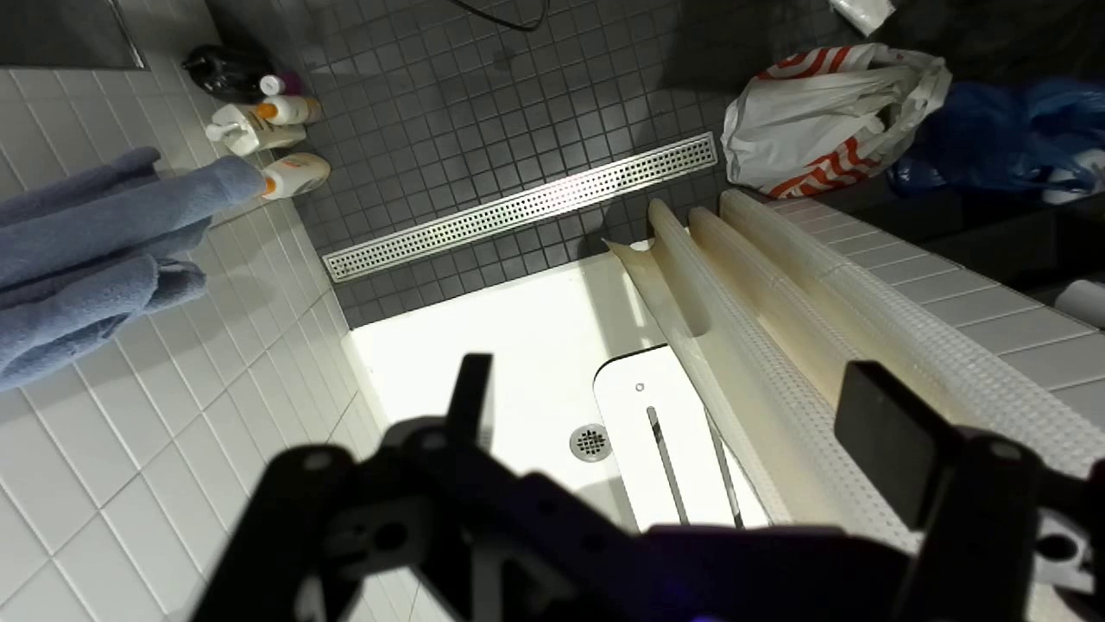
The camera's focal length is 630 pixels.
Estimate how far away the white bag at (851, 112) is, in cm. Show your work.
True size ≈ 49.0 cm
Edge pixels: (723, 144), (948, 88)
Size in pixels = √((948 − 723)² + (144 − 88)²) = 232 px
Distance = focal length × true size ÷ size in pixels = 630 × 49.0 ÷ 232 = 133.1 cm
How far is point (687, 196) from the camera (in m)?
1.595
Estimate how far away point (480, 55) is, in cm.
148.2
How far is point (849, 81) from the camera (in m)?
1.231
